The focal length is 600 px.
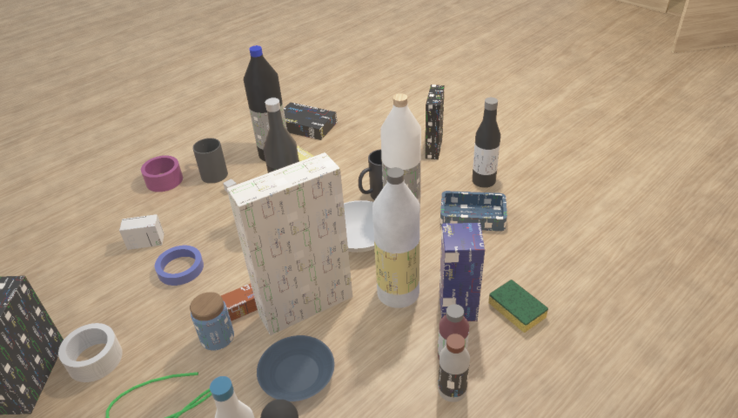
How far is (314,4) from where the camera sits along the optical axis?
2473mm

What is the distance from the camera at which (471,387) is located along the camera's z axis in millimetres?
1076

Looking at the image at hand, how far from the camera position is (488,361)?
111.7 cm

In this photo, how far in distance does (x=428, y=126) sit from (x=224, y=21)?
1232 mm

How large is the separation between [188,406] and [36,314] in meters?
0.330

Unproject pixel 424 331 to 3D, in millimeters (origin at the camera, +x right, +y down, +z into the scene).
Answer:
(108, 239, 1177)

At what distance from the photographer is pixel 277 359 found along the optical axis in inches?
44.61

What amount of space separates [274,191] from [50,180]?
3.083 feet

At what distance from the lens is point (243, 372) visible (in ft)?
3.691

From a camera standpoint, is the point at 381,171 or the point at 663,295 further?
the point at 381,171

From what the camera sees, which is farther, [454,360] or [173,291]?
[173,291]

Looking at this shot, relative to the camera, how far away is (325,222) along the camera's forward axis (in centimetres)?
109.2

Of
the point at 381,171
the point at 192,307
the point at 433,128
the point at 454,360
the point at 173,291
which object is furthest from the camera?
the point at 433,128

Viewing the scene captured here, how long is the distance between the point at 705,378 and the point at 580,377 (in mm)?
216

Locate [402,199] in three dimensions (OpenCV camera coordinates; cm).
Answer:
(5.9, -1.6, 106.8)

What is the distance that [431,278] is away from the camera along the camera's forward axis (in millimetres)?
1283

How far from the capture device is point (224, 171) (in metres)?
1.579
